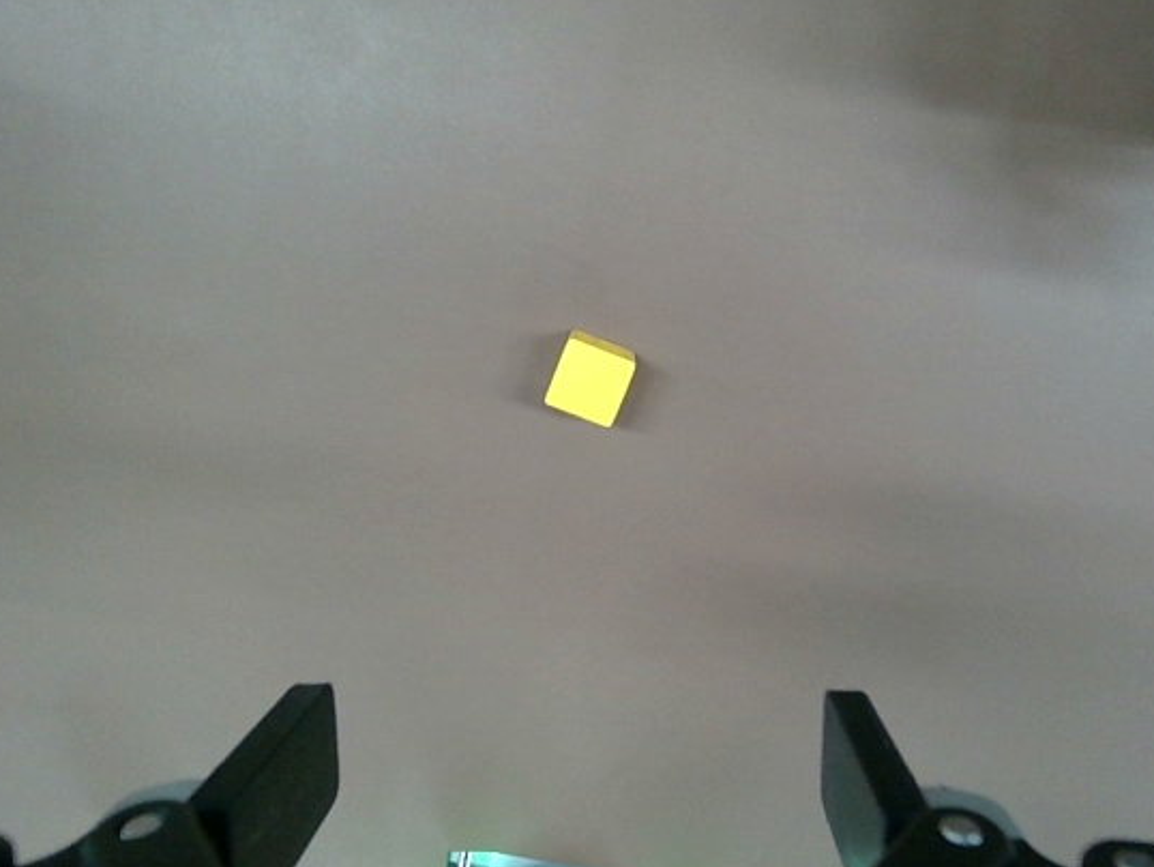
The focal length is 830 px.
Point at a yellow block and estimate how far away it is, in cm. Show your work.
Location: (590, 378)
Opposite edges: (578, 415), (605, 343)
Apparent span = sqrt((605 - 578)^2 + (415 - 343)^2) = 77 px
Real span: about 5.3 cm
Depth = focal length * real span / apparent span = 830 * 5.3 / 77 = 57.1 cm
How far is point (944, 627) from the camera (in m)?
0.665
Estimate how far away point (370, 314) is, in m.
0.608
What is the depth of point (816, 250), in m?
0.600
